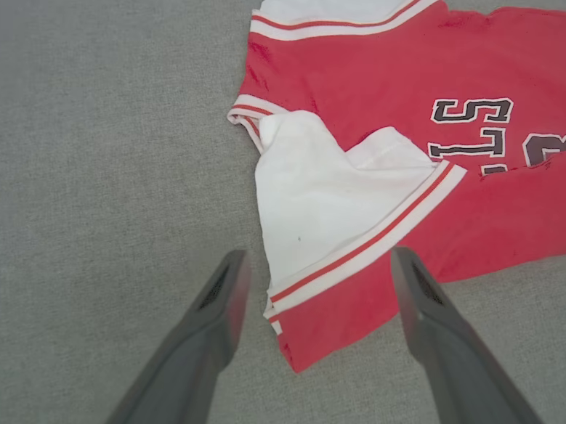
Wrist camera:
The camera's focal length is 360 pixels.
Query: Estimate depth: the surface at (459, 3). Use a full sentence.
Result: The camera is separated from the surface at (459, 3) by 32.4 cm.
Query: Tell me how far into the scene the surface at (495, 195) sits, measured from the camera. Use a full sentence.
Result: The surface at (495, 195) has a depth from the camera of 23.6 cm.
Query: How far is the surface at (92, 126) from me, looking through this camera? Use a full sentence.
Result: The range from the camera to the surface at (92, 126) is 28.1 cm.
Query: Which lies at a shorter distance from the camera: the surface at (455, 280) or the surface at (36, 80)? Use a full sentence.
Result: In the depth comparison of the surface at (455, 280) and the surface at (36, 80), the closer one is the surface at (455, 280).
